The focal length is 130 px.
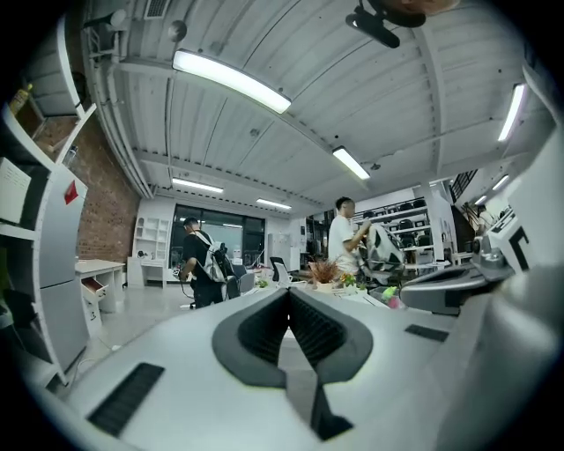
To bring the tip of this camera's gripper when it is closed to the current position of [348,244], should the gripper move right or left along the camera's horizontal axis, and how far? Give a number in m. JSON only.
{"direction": "right", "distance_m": 0.557}

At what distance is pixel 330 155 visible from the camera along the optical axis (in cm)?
203.1

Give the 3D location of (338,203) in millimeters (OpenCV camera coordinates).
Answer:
(589, -216, 1398)

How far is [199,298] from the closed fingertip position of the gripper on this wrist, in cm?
151.7

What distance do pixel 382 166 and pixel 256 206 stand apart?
421.1 centimetres

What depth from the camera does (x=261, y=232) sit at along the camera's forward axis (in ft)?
16.648

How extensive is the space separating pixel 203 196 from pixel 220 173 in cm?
180.9

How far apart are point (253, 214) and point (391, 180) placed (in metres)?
4.642

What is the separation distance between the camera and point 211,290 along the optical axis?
3.800ft

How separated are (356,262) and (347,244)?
0.212 metres

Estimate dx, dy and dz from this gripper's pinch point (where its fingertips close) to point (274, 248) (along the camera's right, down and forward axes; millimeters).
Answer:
(-412, 897, 4789)

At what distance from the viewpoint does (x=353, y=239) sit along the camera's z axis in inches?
43.30

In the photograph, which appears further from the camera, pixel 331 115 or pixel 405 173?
pixel 405 173

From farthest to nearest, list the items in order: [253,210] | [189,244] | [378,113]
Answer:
[253,210] > [378,113] > [189,244]

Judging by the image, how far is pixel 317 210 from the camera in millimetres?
4747

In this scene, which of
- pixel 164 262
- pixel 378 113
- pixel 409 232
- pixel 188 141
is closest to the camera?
pixel 378 113

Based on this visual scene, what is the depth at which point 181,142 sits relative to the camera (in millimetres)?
1773

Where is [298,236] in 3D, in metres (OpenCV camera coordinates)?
(0.539, 0.542, 5.474)

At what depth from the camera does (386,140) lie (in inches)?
69.60

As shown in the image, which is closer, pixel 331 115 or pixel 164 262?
pixel 331 115

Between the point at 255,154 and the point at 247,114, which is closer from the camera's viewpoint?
the point at 247,114

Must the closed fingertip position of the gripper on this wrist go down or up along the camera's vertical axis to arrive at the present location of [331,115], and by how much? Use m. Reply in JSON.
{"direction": "up", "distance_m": 1.563}

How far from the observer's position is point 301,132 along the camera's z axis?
61.03 inches

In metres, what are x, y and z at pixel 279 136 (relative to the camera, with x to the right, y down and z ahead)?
(-0.090, -1.412, 1.918)

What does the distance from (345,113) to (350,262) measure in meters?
1.929

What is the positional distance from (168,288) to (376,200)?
314.15 inches

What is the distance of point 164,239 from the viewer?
299.8 cm
